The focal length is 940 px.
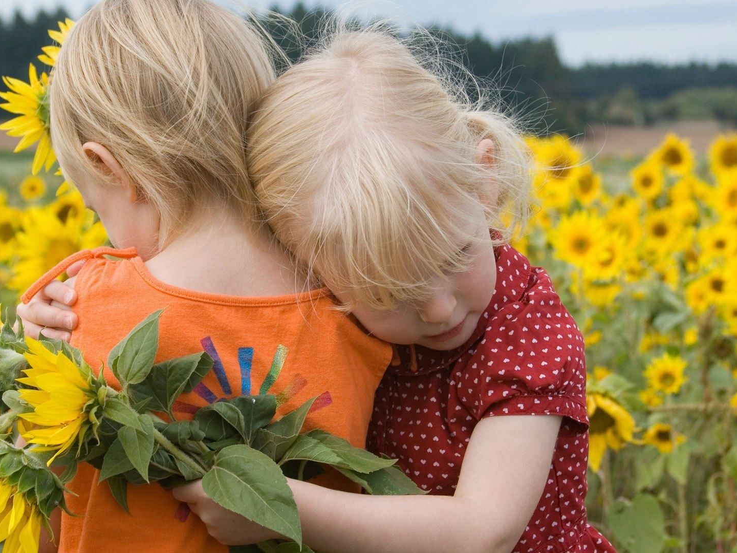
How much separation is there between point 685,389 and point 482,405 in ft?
4.78

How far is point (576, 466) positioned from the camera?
123 cm

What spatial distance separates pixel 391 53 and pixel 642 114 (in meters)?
25.0

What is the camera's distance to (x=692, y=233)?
3.13 meters

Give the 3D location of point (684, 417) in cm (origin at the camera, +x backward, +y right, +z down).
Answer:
(-211, 72, 32)

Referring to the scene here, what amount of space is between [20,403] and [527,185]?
2.33 ft

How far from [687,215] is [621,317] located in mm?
638

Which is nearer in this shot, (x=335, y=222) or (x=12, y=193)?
(x=335, y=222)

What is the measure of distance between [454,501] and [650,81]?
31356 millimetres

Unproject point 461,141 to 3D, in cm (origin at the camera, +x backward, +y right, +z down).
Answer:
(-114, 11, -16)

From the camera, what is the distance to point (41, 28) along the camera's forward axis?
36.0m

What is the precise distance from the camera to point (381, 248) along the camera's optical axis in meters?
1.02

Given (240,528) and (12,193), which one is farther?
(12,193)

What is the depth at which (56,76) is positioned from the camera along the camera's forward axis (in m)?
1.19

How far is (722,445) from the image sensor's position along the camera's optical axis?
1815mm

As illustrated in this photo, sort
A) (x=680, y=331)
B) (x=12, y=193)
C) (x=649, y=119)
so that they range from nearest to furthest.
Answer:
(x=680, y=331) → (x=12, y=193) → (x=649, y=119)

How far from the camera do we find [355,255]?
1.04 metres

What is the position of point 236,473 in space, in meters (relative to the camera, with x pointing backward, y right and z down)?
(-0.95, -0.13, 0.20)

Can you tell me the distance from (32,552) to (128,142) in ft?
1.53

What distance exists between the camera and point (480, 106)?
1286mm

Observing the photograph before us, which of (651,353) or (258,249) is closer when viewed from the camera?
(258,249)

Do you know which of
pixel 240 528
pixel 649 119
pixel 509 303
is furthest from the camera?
pixel 649 119

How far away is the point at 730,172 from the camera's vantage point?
385 centimetres
